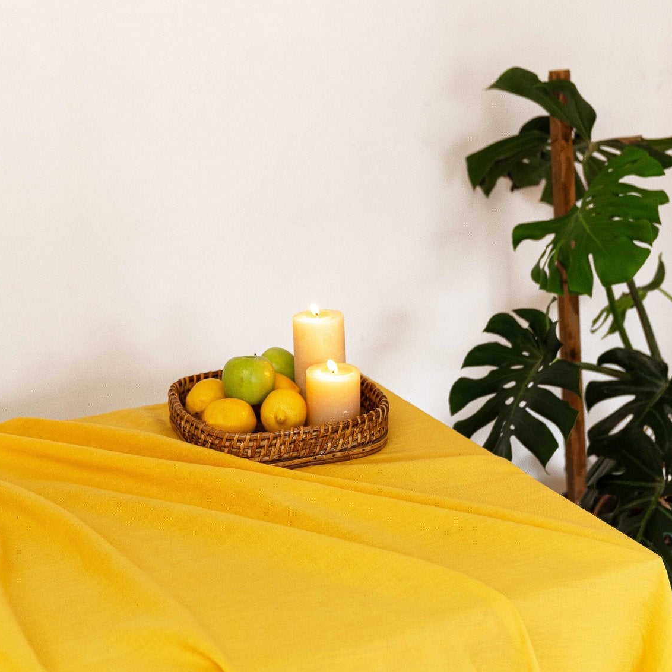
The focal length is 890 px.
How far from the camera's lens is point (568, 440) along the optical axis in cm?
186

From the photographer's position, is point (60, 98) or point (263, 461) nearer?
point (263, 461)

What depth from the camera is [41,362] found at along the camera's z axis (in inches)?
63.8

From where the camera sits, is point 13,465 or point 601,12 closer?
point 13,465

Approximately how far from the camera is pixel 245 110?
1.67 meters

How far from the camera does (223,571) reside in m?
0.88

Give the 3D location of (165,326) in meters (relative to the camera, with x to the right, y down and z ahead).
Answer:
(-0.33, -0.02, 1.70)

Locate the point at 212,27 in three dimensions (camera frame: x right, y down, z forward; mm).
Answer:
(-222, -555, 1614)

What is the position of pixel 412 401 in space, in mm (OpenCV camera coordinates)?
(167, 144, 1953)

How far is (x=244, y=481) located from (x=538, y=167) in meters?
1.11

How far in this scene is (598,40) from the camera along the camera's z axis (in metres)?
1.94

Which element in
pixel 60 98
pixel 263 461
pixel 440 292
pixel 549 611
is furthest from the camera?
pixel 440 292

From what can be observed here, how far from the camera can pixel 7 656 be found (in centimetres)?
74

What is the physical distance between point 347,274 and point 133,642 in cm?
115

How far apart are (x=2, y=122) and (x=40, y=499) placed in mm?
782

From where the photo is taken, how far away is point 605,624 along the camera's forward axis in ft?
2.84

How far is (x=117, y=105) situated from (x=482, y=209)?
31.3 inches

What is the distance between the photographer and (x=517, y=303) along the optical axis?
6.58 feet

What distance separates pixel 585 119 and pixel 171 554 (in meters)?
1.11

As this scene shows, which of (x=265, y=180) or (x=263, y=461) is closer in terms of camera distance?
(x=263, y=461)

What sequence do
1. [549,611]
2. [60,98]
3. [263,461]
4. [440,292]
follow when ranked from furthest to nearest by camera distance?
[440,292] > [60,98] > [263,461] > [549,611]

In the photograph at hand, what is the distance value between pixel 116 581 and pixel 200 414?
37cm

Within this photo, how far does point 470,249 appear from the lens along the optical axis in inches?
75.9
